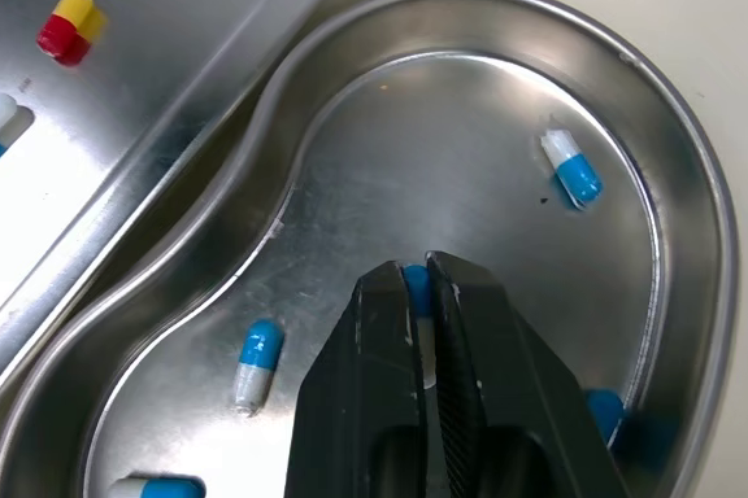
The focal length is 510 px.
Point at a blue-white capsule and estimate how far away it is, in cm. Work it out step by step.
Pixel: (582, 184)
Edge pixels: (548, 130), (592, 200)
Size in the image = √((592 - 548)² + (200 - 130)²) = 83 px
Physical size ≈ 2.1 cm
Distance from the camera = focal length × physical size / size in the image = 510 × 2.1 / 83 = 12.9 cm
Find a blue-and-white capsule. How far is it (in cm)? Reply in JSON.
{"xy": [131, 496], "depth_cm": 10.5}
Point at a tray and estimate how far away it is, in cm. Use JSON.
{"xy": [388, 148], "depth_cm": 13.1}
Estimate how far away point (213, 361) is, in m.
0.116
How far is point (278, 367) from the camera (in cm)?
11.6
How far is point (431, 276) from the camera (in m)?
0.101
